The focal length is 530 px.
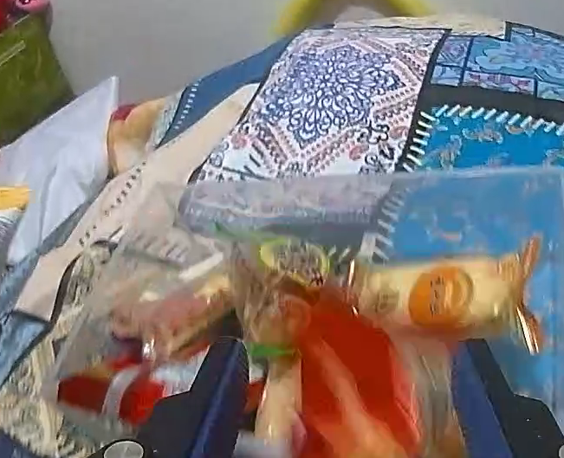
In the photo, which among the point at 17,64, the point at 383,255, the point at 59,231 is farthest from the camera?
the point at 17,64

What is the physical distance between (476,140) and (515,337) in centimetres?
22.4

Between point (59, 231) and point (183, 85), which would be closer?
point (59, 231)

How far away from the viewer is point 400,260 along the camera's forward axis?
0.329 meters

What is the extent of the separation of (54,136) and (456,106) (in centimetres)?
75.0

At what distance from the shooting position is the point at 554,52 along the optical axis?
0.480 m

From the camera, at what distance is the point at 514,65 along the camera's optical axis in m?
0.451

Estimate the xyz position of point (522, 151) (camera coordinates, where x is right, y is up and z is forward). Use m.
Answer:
(0.185, 0.061, 0.382)

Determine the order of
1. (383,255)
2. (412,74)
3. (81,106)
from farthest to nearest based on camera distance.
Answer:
(81,106), (412,74), (383,255)

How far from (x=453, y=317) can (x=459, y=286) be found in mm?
15

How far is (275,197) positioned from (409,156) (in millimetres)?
109

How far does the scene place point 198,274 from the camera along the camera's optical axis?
12.77 inches

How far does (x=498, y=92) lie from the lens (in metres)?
0.418

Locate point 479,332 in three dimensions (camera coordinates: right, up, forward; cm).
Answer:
(8.5, -4.5, 21.8)

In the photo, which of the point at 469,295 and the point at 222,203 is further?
the point at 222,203

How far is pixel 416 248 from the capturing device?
1.082 ft

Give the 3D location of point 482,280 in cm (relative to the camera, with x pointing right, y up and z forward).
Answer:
(8.7, -2.3, 22.2)

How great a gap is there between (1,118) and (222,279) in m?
1.401

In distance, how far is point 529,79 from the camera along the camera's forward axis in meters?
0.427

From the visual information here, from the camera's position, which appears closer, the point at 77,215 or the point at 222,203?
the point at 222,203

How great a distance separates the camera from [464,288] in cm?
22.5

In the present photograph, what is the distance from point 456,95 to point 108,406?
1.181 ft

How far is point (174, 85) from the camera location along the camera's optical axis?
1591 mm
